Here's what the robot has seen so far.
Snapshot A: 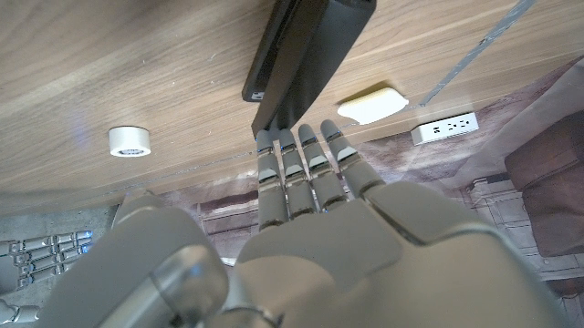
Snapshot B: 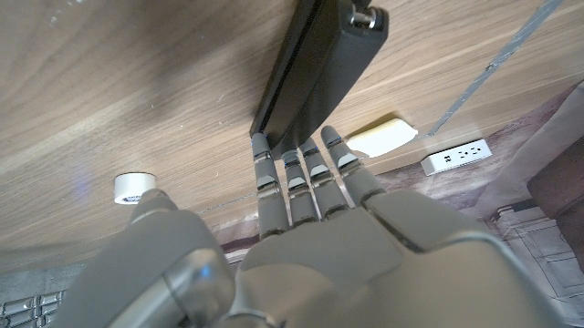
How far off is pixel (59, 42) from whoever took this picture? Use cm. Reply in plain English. It's about 8.2 centimetres away.
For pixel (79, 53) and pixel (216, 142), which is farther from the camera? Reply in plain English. Pixel (216, 142) lies farther out.
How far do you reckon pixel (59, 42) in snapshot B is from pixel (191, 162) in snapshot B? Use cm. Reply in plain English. roughly 10.8 centimetres
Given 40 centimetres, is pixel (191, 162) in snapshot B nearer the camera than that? yes
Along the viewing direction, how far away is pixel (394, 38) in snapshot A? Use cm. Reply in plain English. Roughly 18.7 centimetres.
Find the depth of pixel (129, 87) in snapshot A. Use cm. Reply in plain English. That's 17.9 centimetres.
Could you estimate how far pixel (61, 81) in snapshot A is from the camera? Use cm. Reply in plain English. Around 15.6 centimetres.
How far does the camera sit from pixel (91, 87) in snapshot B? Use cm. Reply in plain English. 10.1 centimetres, roughly.
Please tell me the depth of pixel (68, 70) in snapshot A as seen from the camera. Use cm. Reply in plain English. The depth is 14.8 centimetres.
